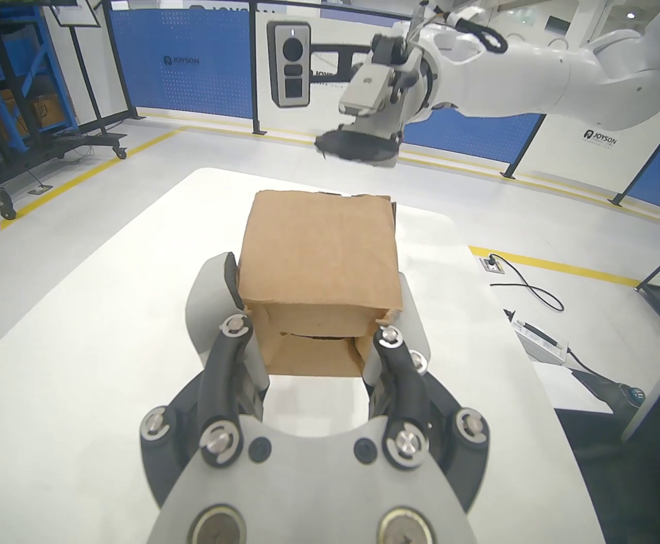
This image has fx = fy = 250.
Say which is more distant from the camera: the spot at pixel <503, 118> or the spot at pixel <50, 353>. spot at pixel <503, 118>
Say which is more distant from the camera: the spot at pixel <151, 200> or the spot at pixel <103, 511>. spot at pixel <151, 200>
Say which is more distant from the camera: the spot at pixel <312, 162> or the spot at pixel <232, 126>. spot at pixel <232, 126>
